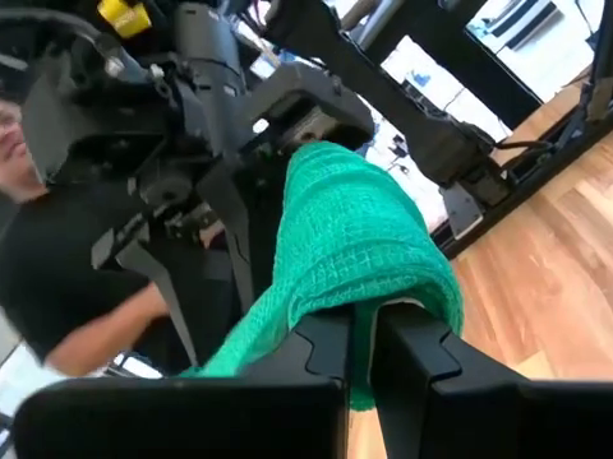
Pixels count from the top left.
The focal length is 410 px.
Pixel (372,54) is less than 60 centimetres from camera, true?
No.
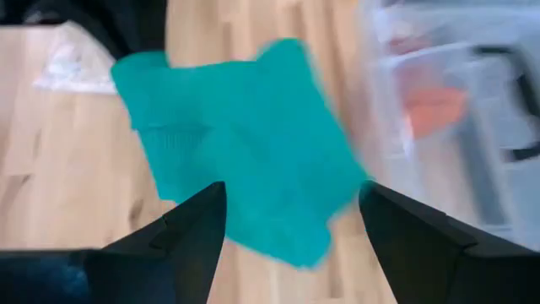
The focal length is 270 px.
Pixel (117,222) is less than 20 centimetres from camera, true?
No.
